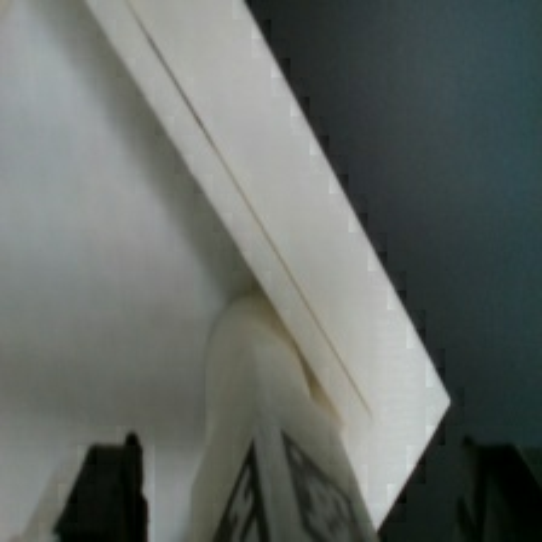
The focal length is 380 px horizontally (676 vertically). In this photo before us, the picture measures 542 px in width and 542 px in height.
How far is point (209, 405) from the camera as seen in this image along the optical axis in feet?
0.393

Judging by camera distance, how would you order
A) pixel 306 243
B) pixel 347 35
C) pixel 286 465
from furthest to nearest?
1. pixel 347 35
2. pixel 306 243
3. pixel 286 465

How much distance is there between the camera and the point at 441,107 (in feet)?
0.458

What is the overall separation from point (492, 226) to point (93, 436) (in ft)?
0.508

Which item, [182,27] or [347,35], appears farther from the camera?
[347,35]

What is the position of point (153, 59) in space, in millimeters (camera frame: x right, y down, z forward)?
(-29, -28, 92)

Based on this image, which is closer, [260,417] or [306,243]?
[260,417]

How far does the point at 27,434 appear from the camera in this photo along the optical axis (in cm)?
12.8

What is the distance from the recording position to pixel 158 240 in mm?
125

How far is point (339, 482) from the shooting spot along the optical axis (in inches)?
3.49

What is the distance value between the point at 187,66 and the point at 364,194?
0.072 metres

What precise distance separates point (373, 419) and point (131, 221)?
0.084 m

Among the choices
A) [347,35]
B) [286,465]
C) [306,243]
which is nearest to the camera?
[286,465]

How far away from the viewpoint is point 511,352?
16.2cm

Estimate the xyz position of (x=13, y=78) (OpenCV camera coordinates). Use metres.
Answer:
(-0.076, -0.031, 0.110)

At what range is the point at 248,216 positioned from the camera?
103 mm

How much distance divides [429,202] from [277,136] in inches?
2.86

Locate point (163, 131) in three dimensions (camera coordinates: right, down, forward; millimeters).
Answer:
(-35, -24, 120)

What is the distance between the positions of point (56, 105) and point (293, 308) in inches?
3.06

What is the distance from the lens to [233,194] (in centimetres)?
10.1

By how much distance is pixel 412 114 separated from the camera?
13.8cm

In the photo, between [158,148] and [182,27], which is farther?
[158,148]
